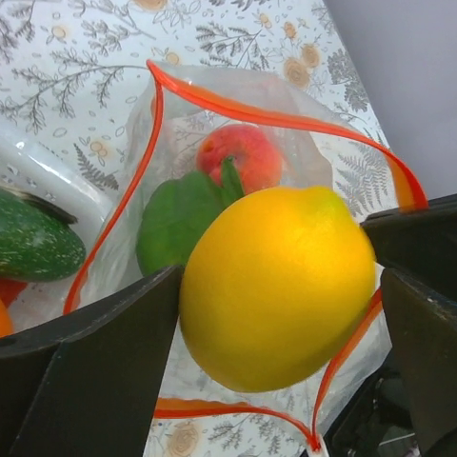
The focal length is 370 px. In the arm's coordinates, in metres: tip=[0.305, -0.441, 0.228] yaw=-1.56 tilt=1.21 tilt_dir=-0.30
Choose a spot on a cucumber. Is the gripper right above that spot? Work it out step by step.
Cucumber: at (31, 248)
Spot straight below the gripper: (280, 277)
Gap right in the picture ~ -0.077 m
Gap up in the picture ~ 0.016 m
Picture right, in the arm's axes = (cos(yaw), sin(yaw)) = (cos(-1.56), sin(-1.56)) = (0.011, -1.000)
Picture up, in the arm's axes = (-sin(yaw), cos(yaw)) = (1.000, 0.011)
Move = gap right * picture right + gap up * picture up = -0.077 * (0.011, -1.000) + 0.016 * (1.000, 0.011) = (0.015, 0.077) m
Target = tip + move = (0.305, -0.441) + (0.015, 0.077) = (0.320, -0.364) m
Length of the move = sqrt(0.015**2 + 0.077**2) = 0.078 m
Lined up (within 0.02 m)? 0.078 >= 0.02, so no
